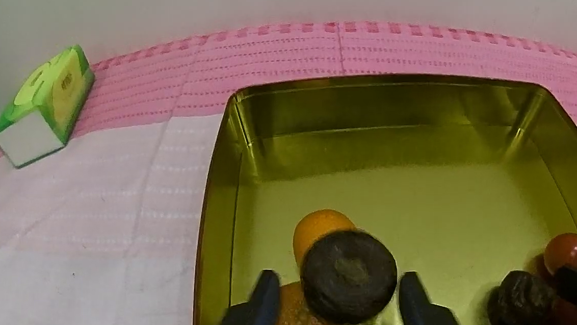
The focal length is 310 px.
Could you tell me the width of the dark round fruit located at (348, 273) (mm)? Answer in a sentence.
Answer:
In reality, the dark round fruit located at (348, 273) is 35 millimeters wide.
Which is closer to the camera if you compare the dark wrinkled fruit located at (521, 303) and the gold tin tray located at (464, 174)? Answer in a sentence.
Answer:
Comparing the dark wrinkled fruit located at (521, 303) and the gold tin tray located at (464, 174), the smaller distance from the camera belongs to the dark wrinkled fruit.
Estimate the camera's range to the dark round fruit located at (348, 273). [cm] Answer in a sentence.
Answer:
The dark round fruit located at (348, 273) appears at a camera distance of 11.1 centimeters.
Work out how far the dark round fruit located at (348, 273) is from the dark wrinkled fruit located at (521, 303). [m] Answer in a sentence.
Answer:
The estimated distance from the dark wrinkled fruit located at (521, 303) to the dark round fruit located at (348, 273) is 0.093 meters.
